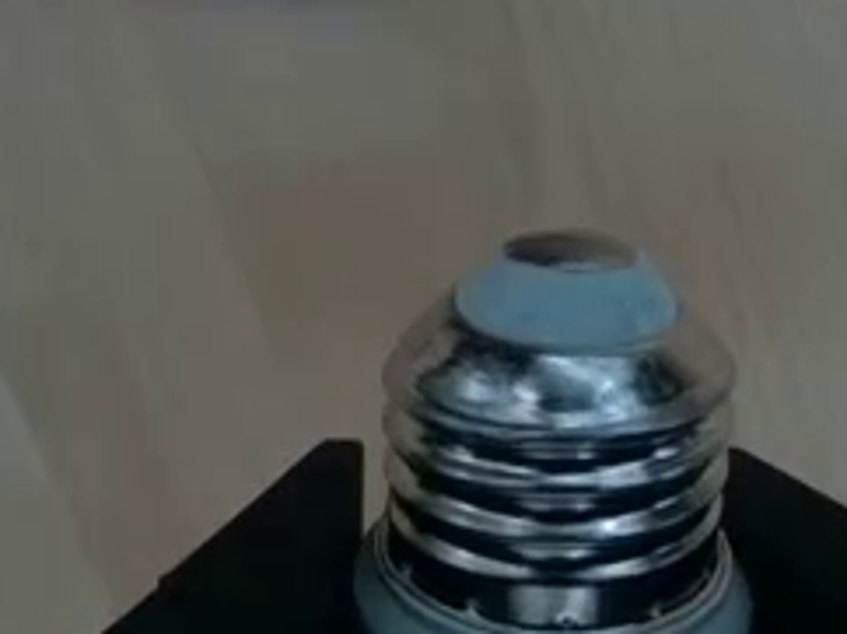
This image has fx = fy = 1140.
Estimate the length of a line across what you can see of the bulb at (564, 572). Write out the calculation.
Real span ≈ 2.8 cm
Endpoints: (358, 572), (733, 572)
Span in pixels = 733 - 358 = 375 px
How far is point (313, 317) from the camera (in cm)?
15.8
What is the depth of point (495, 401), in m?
0.077
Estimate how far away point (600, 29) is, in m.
0.148
